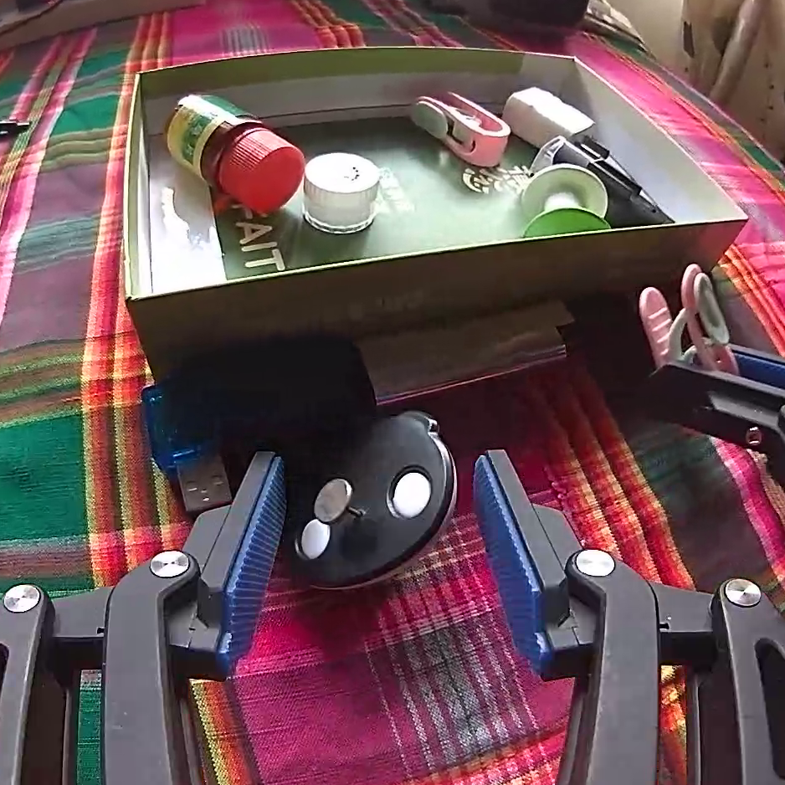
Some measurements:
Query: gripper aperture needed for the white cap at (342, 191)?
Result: 27mm.
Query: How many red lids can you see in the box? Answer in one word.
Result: One
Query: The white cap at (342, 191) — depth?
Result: 171mm.
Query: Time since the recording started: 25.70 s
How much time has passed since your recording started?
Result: 25.70 s have passed since the recording started.
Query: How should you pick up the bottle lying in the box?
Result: Grip it gently around its body rather than by the lid, so that it doesn't slip or come open.
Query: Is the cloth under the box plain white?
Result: No, the cloth has a colourful plaid pattern.
